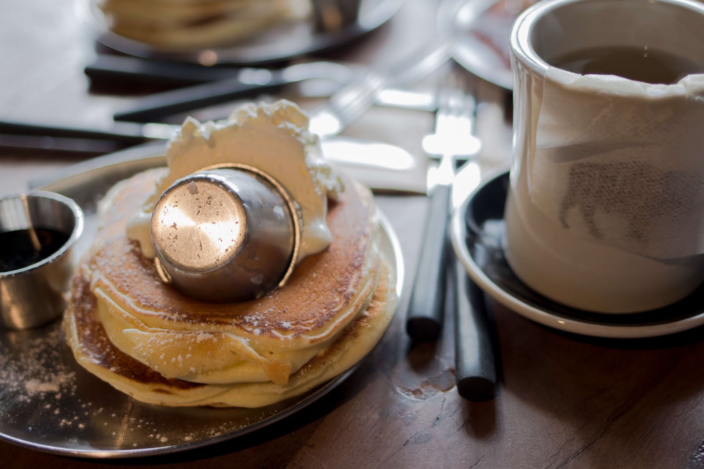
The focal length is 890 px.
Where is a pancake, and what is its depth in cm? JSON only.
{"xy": [227, 335], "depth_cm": 32.2}
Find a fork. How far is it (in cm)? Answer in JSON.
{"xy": [440, 205], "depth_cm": 41.4}
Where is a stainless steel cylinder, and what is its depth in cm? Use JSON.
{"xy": [223, 234], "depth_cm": 32.3}
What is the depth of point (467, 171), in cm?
45.4
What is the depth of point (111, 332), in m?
0.337
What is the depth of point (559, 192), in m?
0.325
